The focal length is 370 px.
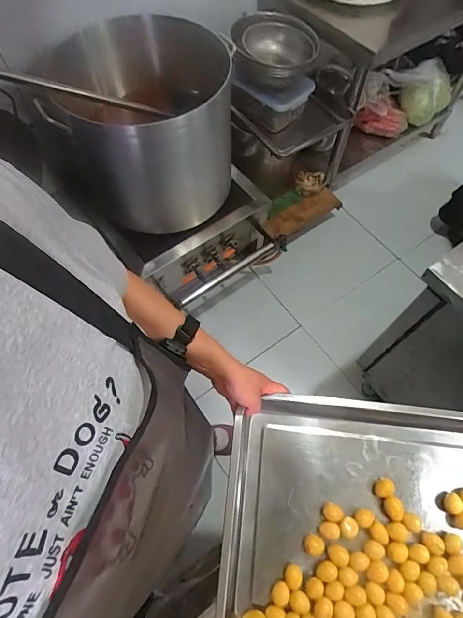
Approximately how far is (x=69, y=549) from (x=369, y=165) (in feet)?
6.875

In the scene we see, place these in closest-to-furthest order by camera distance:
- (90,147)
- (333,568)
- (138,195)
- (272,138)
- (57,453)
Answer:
(57,453) → (333,568) → (90,147) → (138,195) → (272,138)

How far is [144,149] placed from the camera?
109.7 cm

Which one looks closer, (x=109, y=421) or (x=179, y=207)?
(x=109, y=421)

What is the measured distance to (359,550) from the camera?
0.542 meters

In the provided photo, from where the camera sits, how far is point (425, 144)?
208.7cm

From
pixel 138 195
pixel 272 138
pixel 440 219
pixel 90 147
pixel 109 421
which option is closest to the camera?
pixel 109 421

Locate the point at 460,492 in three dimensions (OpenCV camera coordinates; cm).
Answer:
(35.5, 28.3, 57.0)

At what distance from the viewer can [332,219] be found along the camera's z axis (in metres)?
1.842

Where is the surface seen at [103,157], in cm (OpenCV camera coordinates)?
(-38.1, -44.8, 109.3)

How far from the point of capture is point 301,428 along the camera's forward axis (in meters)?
0.617

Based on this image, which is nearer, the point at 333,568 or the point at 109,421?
the point at 109,421

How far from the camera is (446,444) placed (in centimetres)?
61.4

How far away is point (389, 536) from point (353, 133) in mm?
1840

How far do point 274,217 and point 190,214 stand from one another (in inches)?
19.69

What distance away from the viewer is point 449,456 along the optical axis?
0.614 metres

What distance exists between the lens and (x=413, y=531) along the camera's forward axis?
552 mm

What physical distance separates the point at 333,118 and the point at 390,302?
2.784 ft

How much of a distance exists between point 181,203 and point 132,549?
44.65 inches

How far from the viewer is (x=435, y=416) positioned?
1.942ft

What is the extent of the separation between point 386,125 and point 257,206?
91.5cm

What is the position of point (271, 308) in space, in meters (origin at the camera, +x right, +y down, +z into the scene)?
(0.181, -0.001, 1.667)

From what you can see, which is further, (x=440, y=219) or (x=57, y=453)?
(x=440, y=219)
